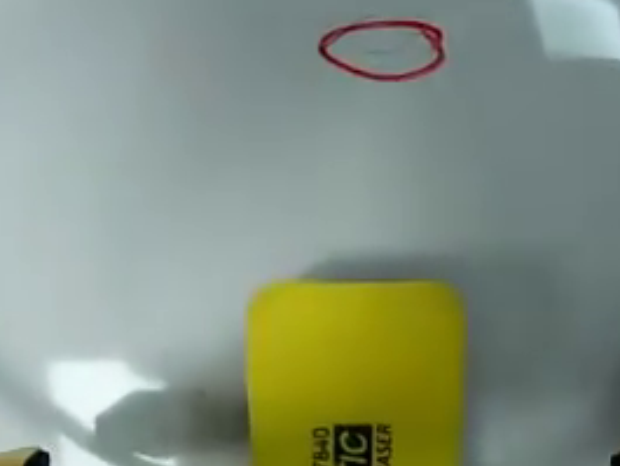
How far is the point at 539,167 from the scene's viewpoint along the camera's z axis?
0.139 metres

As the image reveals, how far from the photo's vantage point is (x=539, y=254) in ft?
0.442

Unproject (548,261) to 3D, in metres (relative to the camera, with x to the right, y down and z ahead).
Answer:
(0.071, 0.008, 0.134)

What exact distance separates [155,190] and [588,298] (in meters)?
0.134

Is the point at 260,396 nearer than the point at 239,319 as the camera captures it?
Yes

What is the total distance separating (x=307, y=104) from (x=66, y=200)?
0.080 m

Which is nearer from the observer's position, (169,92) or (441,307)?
(441,307)

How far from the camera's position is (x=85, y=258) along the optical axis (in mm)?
138

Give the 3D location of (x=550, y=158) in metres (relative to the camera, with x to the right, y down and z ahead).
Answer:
(0.074, -0.024, 0.139)

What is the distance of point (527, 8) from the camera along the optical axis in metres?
0.147

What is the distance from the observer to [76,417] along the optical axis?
0.430 ft

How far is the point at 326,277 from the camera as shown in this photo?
13.6cm

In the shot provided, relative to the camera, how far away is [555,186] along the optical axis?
13.8 cm

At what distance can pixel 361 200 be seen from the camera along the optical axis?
0.455 feet

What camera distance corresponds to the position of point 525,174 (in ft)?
0.454

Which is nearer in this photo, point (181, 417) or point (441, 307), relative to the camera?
point (441, 307)

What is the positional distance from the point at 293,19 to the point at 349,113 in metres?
0.038

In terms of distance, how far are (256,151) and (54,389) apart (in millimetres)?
96

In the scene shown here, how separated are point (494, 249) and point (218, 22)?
0.365 feet

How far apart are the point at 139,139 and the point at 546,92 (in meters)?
0.129

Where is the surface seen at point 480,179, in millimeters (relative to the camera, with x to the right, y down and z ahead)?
(50, -16, 139)
